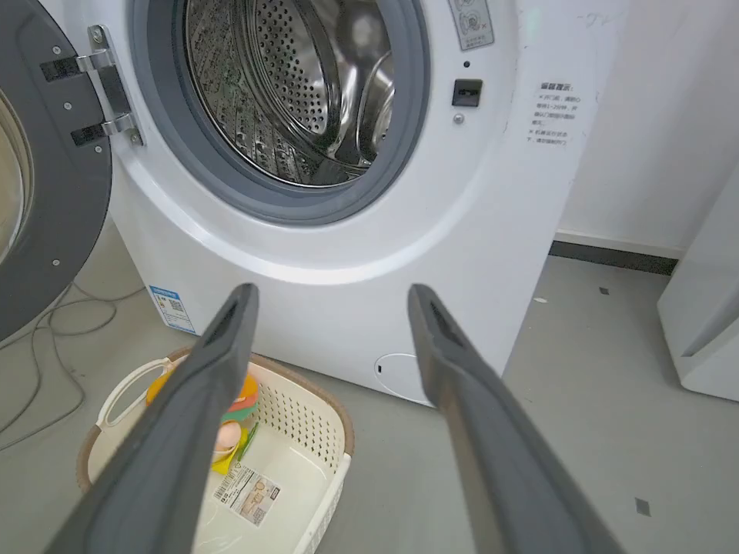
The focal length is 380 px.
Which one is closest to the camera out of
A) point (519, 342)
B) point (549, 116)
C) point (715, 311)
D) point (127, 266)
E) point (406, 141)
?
point (549, 116)

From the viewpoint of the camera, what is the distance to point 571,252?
90.8 centimetres

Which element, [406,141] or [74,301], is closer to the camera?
[406,141]

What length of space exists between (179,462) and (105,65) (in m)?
0.515

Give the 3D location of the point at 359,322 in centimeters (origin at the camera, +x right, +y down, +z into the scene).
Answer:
(-1.5, 6.1, 51.8)

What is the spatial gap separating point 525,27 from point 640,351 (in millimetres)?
658

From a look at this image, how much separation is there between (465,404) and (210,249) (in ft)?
1.682

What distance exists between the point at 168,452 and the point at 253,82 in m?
0.787

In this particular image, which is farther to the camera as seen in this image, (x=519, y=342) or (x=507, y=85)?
(x=519, y=342)

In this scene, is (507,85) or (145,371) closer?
(507,85)

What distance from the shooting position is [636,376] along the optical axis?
26.83 inches

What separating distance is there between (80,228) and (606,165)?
2.951 feet

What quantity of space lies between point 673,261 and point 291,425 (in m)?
0.848

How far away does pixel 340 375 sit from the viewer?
614 millimetres

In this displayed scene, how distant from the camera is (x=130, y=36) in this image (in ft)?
1.244

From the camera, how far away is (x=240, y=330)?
87 millimetres

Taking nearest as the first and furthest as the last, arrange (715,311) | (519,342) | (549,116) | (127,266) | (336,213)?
(549,116) < (336,213) < (715,311) < (519,342) < (127,266)

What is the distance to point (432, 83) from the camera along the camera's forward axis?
0.330 m

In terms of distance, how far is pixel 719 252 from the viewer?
0.608 m

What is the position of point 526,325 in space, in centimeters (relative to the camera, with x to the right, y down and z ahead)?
(29.9, 9.2, 76.7)

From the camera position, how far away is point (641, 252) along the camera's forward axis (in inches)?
33.88

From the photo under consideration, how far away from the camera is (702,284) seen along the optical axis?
638mm

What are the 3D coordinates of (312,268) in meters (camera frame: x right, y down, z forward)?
(-0.077, -0.011, 0.502)
